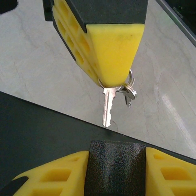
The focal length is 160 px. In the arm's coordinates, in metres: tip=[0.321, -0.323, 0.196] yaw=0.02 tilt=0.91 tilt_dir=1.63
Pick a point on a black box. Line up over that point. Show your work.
Black box: pixel (115, 169)
Where the gripper would land: (115, 159)
Gap right in the image ≈ 0.001 m
Gap up in the image ≈ -0.006 m
Image right, in the arm's axes = (cos(yaw), sin(yaw)) = (cos(0.02), sin(0.02)) = (1.000, 0.020)
Image up, in the arm's axes = (-sin(yaw), cos(yaw)) = (-0.020, 1.000)
Move = gap right × image right + gap up × image up = 0.001 × (1.000, 0.020) + (-0.006) × (-0.020, 1.000) = (0.001, -0.006) m
Target = tip + move = (0.321, -0.323) + (0.001, -0.006) = (0.322, -0.329) m
Distance to move = √(0.001² + (-0.006)²) = 0.006 m
Lined up before the move (within 0.02 m)? 0.006 < 0.02, so yes
